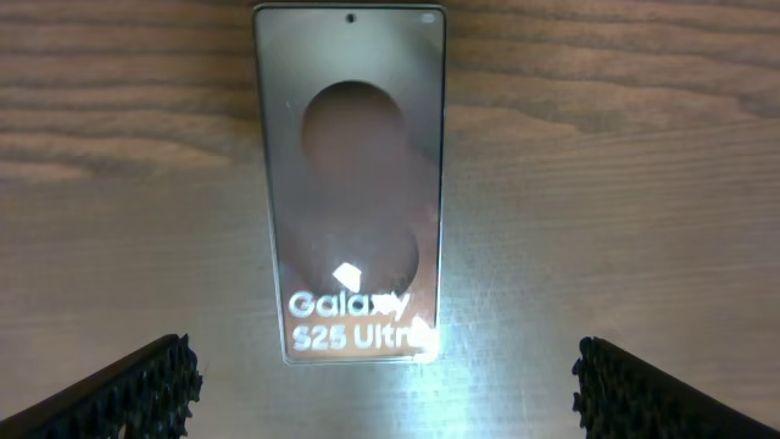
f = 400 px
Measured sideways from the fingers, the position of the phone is 1.7 cm left.
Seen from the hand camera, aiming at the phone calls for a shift up.
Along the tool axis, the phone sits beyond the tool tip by 9.9 cm.
